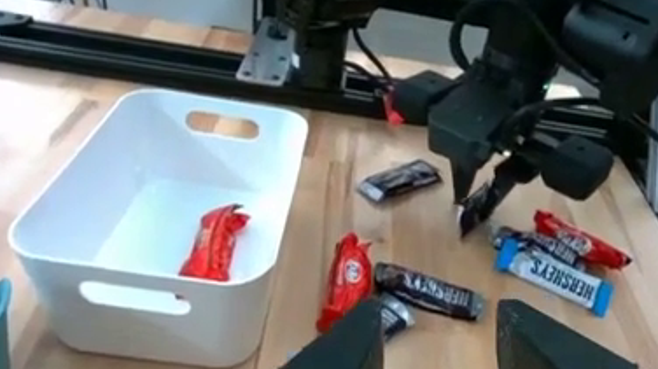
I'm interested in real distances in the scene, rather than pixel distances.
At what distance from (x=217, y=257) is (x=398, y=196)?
18.7cm

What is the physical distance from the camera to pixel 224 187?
0.48 metres

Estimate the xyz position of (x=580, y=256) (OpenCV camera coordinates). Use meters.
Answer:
(0.210, 0.060, 0.452)

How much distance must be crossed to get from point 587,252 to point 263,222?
0.27m

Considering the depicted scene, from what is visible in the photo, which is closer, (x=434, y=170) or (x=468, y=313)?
(x=468, y=313)

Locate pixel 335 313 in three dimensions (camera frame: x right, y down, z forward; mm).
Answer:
(5, 86, 370)

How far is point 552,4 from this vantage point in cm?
37.7

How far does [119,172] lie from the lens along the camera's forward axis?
0.43 meters

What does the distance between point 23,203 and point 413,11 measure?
0.65 meters

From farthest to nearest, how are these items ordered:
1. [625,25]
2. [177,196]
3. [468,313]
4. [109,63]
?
[109,63]
[177,196]
[468,313]
[625,25]

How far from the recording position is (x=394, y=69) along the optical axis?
0.72m

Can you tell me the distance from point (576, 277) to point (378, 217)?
16.9 centimetres

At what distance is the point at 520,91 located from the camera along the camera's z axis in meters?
0.41

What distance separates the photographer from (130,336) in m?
0.33

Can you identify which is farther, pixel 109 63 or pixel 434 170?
pixel 109 63

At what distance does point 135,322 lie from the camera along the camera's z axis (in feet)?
1.04

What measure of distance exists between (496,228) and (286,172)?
0.626 ft

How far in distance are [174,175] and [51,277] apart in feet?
0.61

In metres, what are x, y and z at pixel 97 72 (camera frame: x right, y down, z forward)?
(-0.239, -0.115, 0.626)

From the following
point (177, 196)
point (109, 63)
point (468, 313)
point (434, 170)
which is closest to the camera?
point (468, 313)

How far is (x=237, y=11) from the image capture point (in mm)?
3110

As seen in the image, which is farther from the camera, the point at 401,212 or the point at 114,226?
the point at 401,212

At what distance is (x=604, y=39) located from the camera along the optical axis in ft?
1.13
